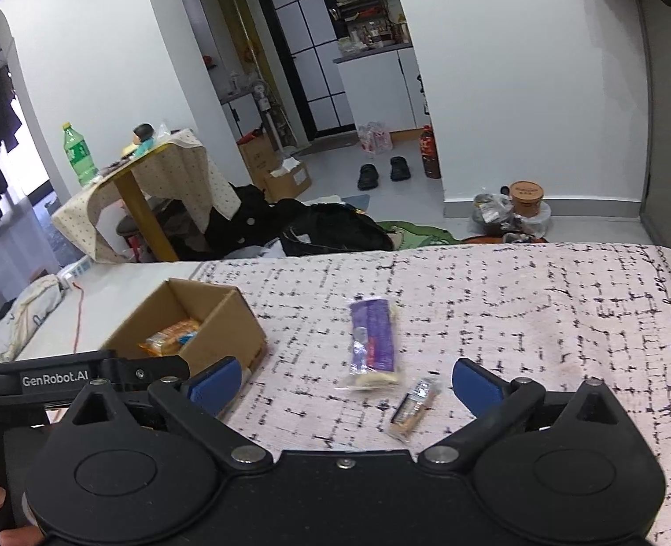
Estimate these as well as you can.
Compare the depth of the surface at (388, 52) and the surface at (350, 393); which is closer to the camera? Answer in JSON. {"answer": "surface at (350, 393)"}
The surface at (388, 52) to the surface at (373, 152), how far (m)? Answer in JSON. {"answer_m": 0.789}
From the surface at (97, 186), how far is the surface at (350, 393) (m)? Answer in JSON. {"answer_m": 0.805}
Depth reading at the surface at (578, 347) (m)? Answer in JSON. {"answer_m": 0.218}
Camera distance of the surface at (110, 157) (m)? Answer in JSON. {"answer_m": 1.351}
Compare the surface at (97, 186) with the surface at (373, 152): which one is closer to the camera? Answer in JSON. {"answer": "surface at (97, 186)"}
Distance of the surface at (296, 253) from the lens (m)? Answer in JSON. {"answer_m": 1.118}
